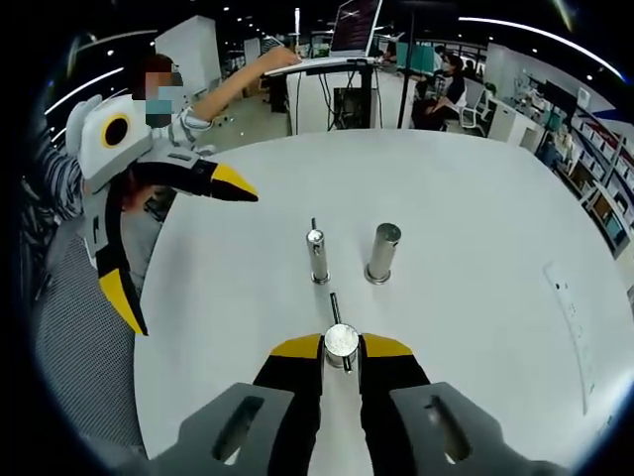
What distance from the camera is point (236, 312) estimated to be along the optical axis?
181 mm

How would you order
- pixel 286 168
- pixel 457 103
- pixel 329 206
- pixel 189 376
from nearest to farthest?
1. pixel 189 376
2. pixel 329 206
3. pixel 286 168
4. pixel 457 103

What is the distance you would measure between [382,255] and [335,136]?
0.346m

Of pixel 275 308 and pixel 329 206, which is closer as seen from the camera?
pixel 275 308

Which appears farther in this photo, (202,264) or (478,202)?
(478,202)

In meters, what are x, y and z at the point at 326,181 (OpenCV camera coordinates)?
(-0.004, -0.090, 0.304)

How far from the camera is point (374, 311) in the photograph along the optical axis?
0.181 metres

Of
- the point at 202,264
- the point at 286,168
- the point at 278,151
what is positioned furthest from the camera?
the point at 278,151

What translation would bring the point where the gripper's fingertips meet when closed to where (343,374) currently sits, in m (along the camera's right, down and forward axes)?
(0.007, 0.045, 0.021)

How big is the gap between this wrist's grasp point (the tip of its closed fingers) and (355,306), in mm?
63

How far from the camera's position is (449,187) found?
11.74 inches

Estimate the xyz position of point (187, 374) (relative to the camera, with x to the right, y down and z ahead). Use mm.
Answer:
(-136, 126, 136)

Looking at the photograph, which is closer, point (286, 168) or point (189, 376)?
point (189, 376)

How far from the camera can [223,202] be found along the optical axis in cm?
28.6

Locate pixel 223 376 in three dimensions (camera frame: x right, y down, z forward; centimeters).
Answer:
(-9.4, 11.9, 14.1)

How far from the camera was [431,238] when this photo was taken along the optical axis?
0.763 feet

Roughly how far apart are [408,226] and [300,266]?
0.137 meters

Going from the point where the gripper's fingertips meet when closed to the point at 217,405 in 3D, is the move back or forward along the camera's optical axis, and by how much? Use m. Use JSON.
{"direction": "back", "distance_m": 0.083}

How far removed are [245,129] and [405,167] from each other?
9.437 feet

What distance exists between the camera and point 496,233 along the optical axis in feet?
0.771

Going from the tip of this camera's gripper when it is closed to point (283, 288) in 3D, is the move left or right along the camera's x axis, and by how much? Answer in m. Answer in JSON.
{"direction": "left", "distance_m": 0.048}

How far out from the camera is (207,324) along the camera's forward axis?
6.75 inches

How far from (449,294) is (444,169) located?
259mm

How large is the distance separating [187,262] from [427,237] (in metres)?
0.297

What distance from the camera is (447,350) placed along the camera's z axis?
5.93 inches

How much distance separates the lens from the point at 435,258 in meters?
0.214

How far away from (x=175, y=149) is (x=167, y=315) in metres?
0.178
